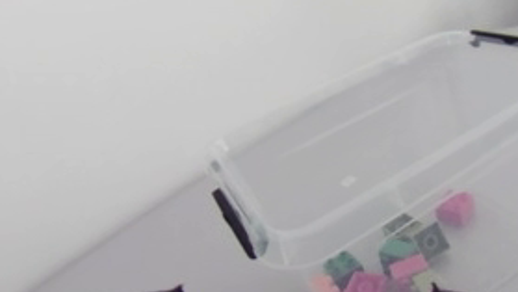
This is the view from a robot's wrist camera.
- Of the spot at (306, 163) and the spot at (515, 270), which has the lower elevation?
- the spot at (515, 270)
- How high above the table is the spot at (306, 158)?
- 4.9 in
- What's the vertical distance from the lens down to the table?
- 11.6 in
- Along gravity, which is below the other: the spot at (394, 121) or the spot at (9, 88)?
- the spot at (394, 121)
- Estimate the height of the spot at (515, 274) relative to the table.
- 0.0 in
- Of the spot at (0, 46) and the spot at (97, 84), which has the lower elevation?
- the spot at (97, 84)
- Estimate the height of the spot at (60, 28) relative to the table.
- 13.5 in
